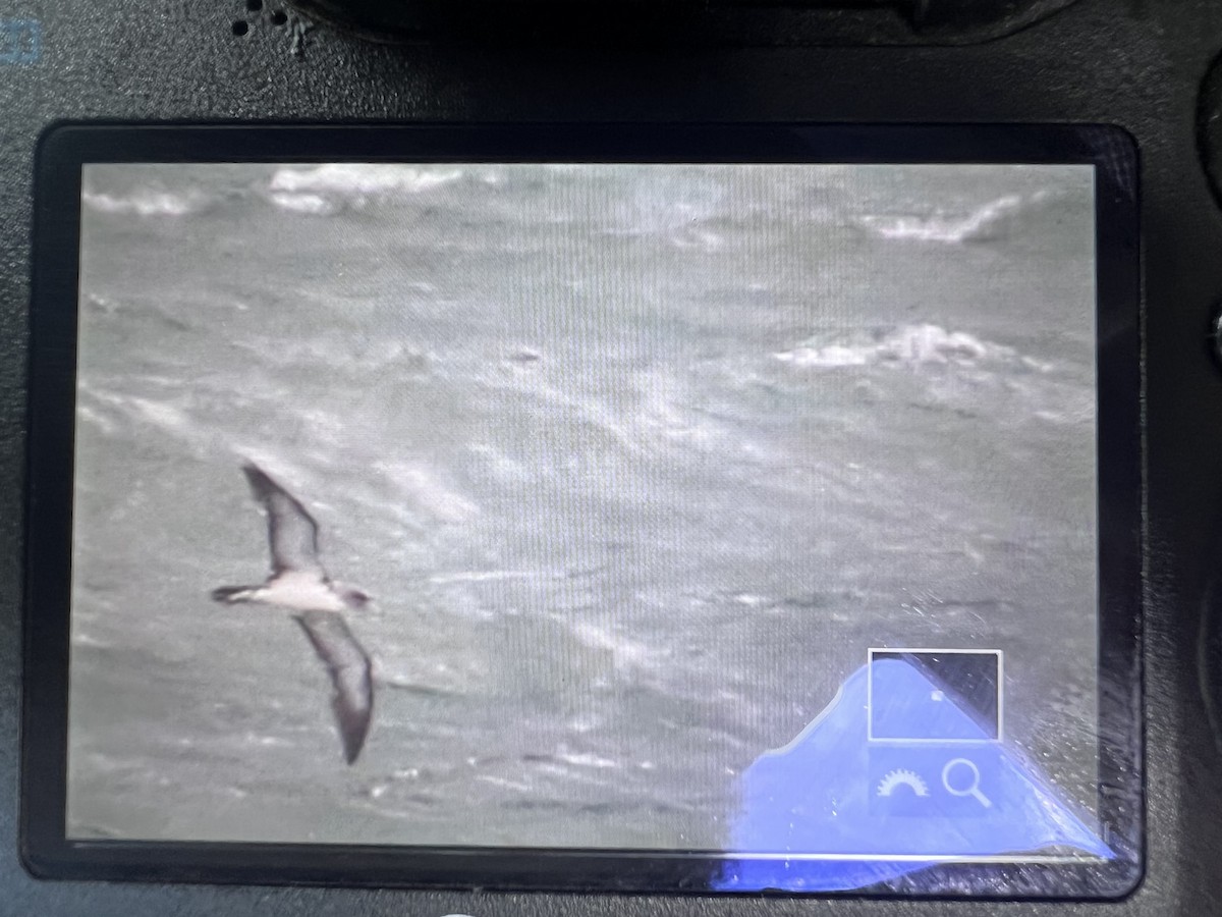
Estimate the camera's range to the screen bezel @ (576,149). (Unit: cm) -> 9.5
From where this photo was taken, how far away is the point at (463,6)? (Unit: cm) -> 9.5
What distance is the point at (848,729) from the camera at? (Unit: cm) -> 9.4
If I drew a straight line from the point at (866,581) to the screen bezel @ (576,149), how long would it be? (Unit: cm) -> 3.3
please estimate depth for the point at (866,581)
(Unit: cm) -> 9.4
